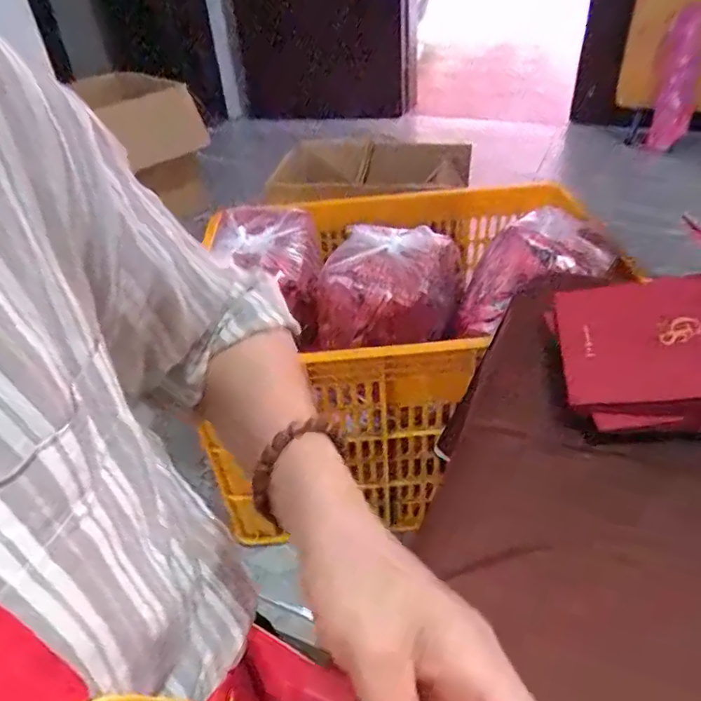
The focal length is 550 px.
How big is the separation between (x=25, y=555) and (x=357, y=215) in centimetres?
106.3

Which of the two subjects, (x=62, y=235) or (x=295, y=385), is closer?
(x=62, y=235)

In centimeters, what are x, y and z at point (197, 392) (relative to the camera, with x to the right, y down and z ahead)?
(-8.9, 2.4, 32.1)

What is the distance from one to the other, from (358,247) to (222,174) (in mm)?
592

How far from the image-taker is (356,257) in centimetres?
79.2

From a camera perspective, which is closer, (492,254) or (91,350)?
(91,350)

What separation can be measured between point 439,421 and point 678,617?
41.4cm

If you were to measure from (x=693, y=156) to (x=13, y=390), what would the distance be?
113.45 inches

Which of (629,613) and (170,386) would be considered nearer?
(170,386)

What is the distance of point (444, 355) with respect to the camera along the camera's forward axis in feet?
2.35

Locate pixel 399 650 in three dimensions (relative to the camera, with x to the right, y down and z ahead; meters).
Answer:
(0.017, 0.105, 0.194)

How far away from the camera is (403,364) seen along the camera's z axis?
0.72 metres

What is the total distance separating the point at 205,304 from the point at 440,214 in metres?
0.87

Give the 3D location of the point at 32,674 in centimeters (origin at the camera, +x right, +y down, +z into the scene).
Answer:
(-7.5, 7.6, 13.0)

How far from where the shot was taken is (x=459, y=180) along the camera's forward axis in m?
1.27

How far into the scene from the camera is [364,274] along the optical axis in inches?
29.49

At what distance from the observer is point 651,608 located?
0.43 meters

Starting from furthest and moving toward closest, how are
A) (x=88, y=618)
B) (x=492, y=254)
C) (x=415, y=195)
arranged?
(x=415, y=195) > (x=492, y=254) > (x=88, y=618)

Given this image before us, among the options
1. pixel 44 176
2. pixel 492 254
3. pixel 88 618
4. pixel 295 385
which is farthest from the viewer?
pixel 492 254

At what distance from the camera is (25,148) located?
0.18 m

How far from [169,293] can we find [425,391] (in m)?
0.55

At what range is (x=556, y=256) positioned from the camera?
0.74m

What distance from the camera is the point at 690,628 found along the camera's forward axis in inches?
16.56
